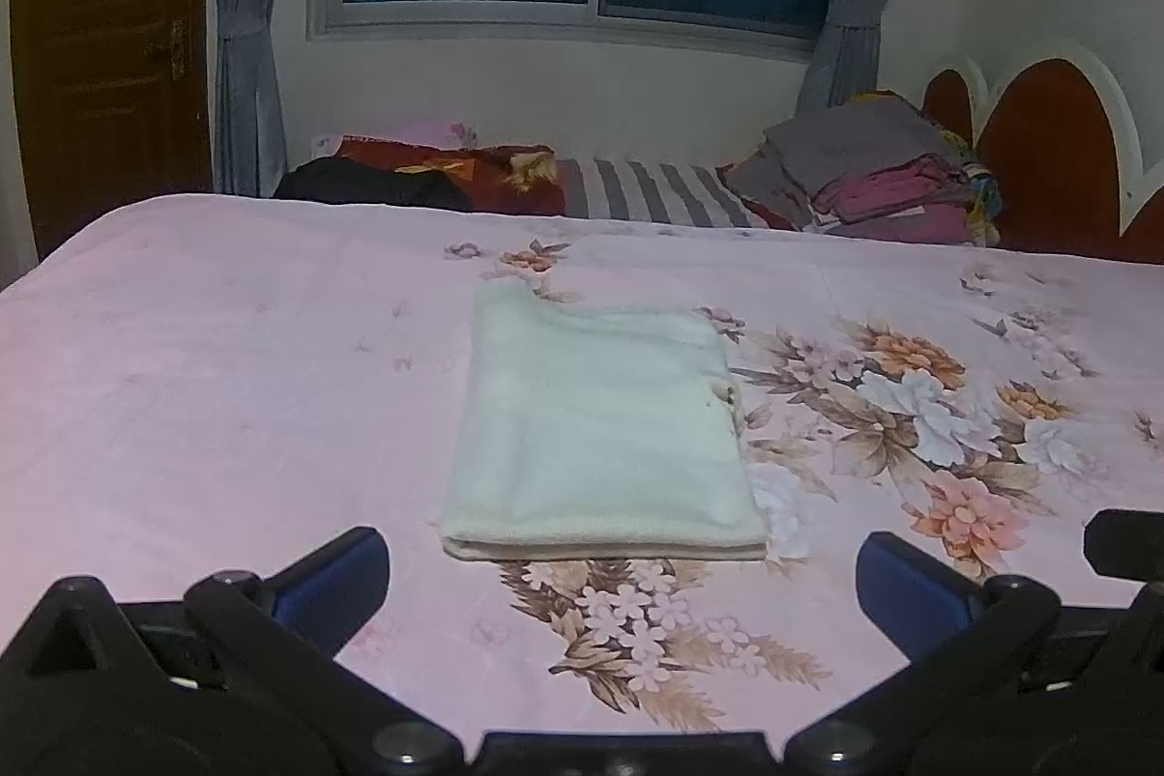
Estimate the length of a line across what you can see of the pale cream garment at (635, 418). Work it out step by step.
True size ≈ 16.7 cm
Opposite edges: (460, 418), (736, 418)
Apparent size = 736 - 460 = 276 px
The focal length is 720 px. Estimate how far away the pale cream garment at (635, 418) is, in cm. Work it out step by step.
Depth = focal length × true size / apparent size = 720 × 16.7 / 276 = 43.6 cm
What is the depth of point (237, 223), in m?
0.73
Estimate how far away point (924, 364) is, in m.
0.60
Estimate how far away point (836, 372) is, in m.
0.57
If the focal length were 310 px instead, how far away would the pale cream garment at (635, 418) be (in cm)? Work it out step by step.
Depth = focal length × true size / apparent size = 310 × 16.7 / 276 = 18.8 cm
